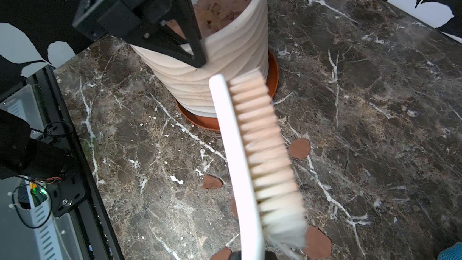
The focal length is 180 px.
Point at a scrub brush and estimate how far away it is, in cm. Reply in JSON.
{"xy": [240, 126], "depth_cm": 9.5}
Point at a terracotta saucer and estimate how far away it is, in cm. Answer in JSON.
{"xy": [207, 123], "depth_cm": 35.5}
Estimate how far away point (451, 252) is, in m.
0.235
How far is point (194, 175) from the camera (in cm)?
34.4
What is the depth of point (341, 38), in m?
0.394
